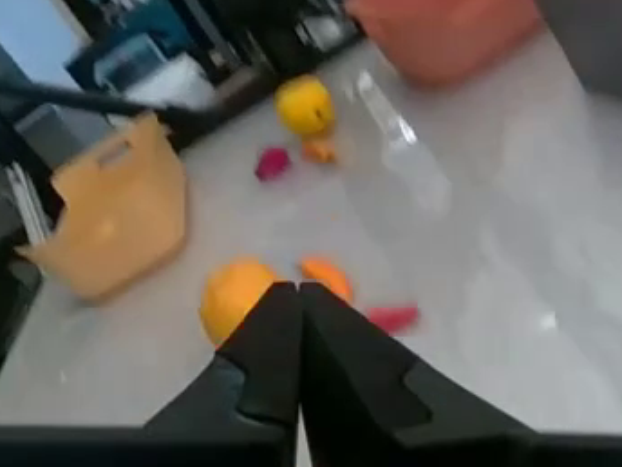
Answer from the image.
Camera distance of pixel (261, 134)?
The picture puts pixel (261, 134) at a depth of 63.0 cm.

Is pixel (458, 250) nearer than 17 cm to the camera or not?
No

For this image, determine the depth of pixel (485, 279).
Seen from the camera, pixel (485, 279) lies at a depth of 31.3 cm.

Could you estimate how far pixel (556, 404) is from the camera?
As far as I can tell, pixel (556, 404) is 24.6 cm from the camera.

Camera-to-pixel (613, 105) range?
The distance between the lens and pixel (613, 105) is 36.5 cm.

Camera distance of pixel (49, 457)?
The depth of pixel (49, 457) is 3.4 cm.

